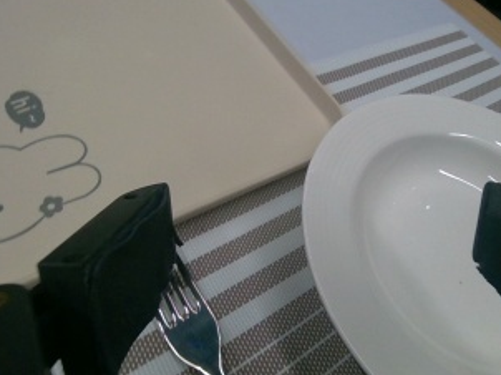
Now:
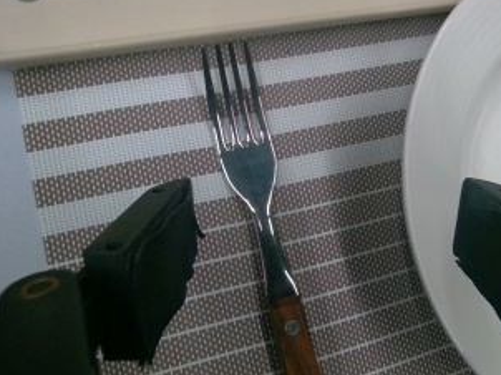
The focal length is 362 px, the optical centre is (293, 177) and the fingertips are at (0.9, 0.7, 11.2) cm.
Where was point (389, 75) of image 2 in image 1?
[282, 223]
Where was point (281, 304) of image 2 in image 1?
out of view
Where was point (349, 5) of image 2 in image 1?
[235, 183]
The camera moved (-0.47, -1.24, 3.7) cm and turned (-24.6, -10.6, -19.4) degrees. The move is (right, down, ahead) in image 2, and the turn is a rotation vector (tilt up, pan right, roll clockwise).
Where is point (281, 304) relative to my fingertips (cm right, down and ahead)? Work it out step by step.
In image 1: out of view, so can't triangulate
Estimated depth ≈ 14.8 cm
Right of the camera = (x - centre x) · depth / focal length = (281 - 293) · 14.8 / 362 = -0.5 cm
Down from the camera = (y - centre y) · depth / focal length = (304 - 177) · 14.8 / 362 = 5.2 cm
Offset = (right, down, depth) - fingertips = (-0.5, 5.2, 14.8) - (0.9, 0.7, 11.2) = (-1.4, 4.5, 3.6) cm
If I closed now, would that point be between the fingertips? no
